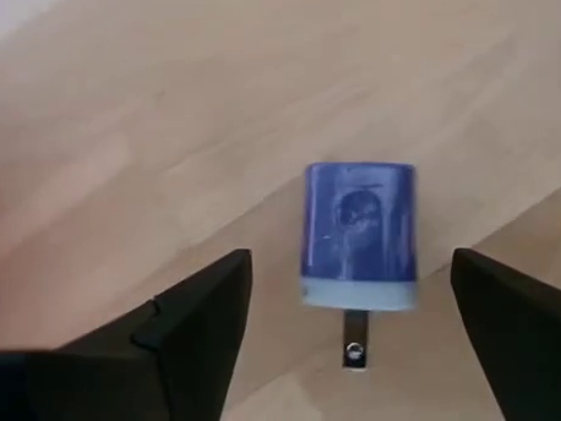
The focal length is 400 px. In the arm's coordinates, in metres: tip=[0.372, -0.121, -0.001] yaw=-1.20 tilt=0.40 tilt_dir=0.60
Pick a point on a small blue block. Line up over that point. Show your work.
Small blue block: pixel (359, 236)
Spot straight below the gripper: (359, 265)
Error right in the image ≈ 0.000 m
Error up in the image ≈ 0.009 m
Image right, in the arm's axes = (cos(yaw), sin(yaw)) = (cos(-1.20), sin(-1.20)) = (0.362, -0.932)
Image up, in the arm's axes = (-sin(yaw), cos(yaw)) = (0.932, 0.362)
Move = error right · image right + error up · image up = 0.000 · (0.362, -0.932) + 0.009 · (0.932, 0.362) = (0.008, 0.003) m
New position = tip + move = (0.372, -0.121) + (0.008, 0.003) = (0.380, -0.118) m
Distance to move = √(0.008² + 0.003²) = 0.009 m
Lined up already (within 0.02 m)? 0.009 < 0.02, so yes
